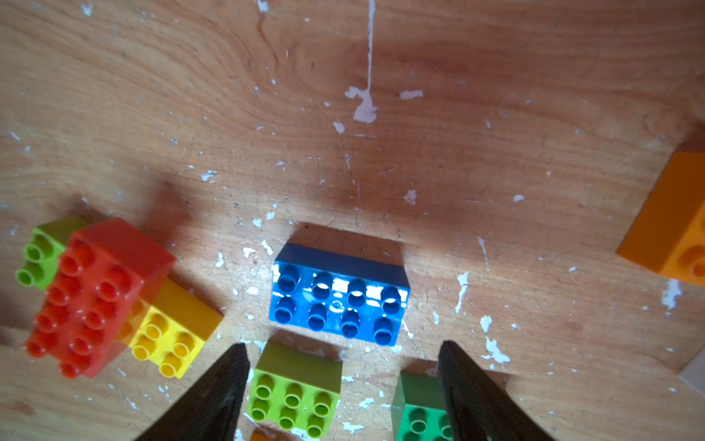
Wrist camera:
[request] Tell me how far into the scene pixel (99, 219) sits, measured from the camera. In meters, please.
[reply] 0.137
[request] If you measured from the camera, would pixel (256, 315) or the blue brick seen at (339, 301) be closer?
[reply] blue brick seen at (339, 301)
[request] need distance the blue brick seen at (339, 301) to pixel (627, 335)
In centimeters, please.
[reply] 15.7
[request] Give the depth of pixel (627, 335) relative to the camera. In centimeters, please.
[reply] 13.3
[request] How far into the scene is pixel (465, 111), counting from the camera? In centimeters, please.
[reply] 11.0
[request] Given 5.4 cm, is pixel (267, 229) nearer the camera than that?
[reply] No
